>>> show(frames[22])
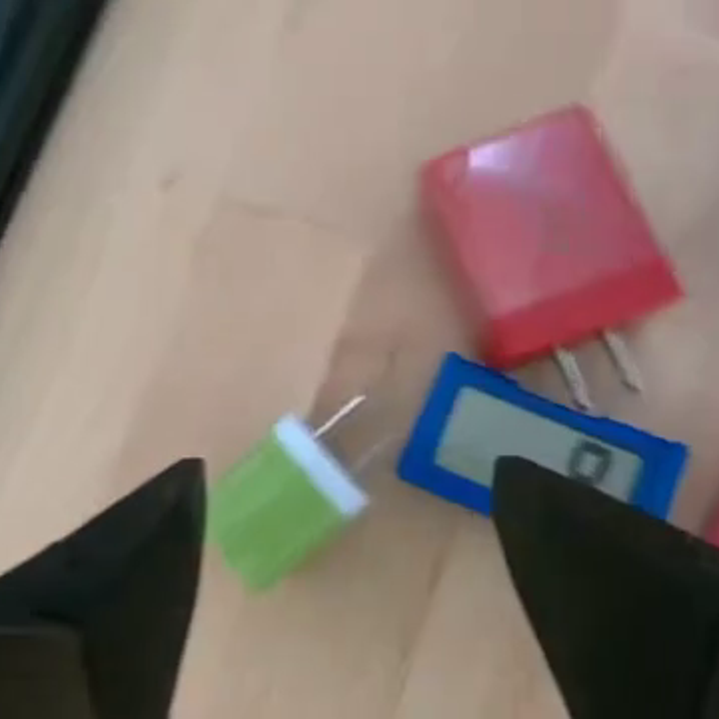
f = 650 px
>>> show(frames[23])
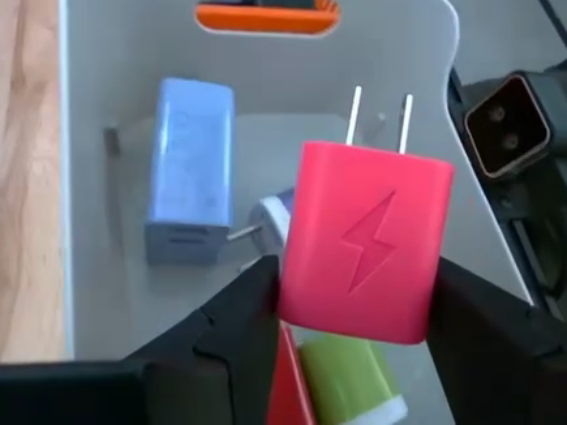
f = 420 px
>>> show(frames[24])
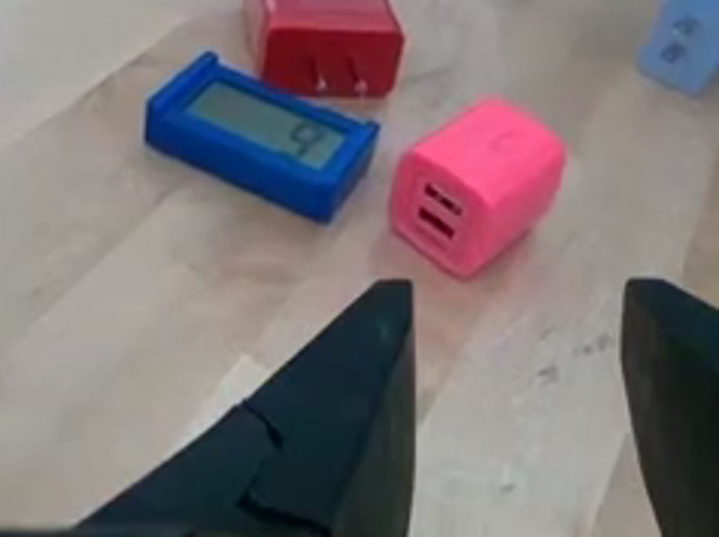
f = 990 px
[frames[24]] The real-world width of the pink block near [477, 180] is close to 2.0 in.
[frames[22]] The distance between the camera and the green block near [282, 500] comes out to 5.7 in.
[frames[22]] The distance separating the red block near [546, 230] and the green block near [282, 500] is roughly 3.4 in.
